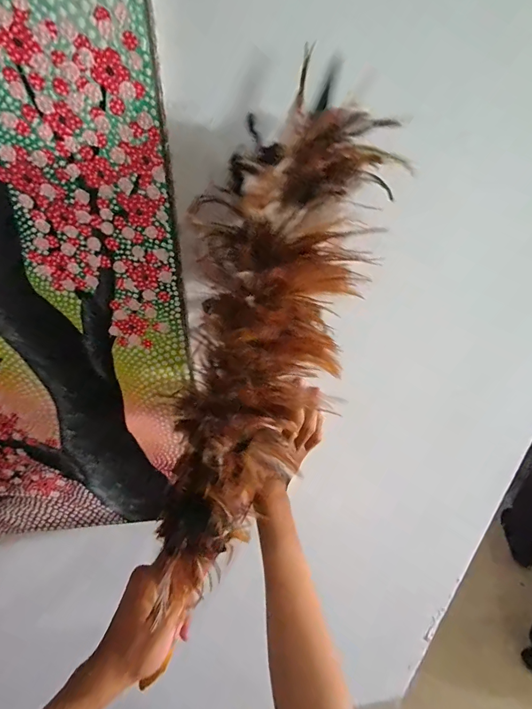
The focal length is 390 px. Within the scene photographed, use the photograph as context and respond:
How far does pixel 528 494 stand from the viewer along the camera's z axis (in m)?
1.543

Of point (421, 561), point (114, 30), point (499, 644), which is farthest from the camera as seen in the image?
point (499, 644)

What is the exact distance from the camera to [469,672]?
1.635 meters

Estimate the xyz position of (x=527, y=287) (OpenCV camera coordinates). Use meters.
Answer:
(0.453, -0.116, 0.672)

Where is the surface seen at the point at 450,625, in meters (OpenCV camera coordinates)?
(0.852, 1.251, 1.791)

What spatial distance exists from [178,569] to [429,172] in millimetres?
841

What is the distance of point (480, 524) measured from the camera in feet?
2.444

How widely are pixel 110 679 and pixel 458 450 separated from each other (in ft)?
1.934

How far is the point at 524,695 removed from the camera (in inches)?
56.89

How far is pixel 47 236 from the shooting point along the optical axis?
13.85 inches

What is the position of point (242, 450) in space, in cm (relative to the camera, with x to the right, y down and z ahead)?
(-2.2, 9.1, 36.7)

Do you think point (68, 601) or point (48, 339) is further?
point (68, 601)

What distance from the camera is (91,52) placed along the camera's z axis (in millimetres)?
287

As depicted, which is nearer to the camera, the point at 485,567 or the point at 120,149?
the point at 120,149

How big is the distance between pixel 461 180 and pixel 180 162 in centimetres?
65.4

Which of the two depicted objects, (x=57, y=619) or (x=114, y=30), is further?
(x=57, y=619)

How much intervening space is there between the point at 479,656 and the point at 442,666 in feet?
0.635

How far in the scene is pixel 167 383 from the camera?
45.0cm

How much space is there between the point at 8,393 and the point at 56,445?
86 mm

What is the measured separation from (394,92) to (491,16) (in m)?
0.182

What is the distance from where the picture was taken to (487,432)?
64.1cm

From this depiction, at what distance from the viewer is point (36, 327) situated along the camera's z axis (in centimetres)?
39.8

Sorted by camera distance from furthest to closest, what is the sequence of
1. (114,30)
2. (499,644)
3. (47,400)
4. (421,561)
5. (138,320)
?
(499,644) → (421,561) → (47,400) → (138,320) → (114,30)
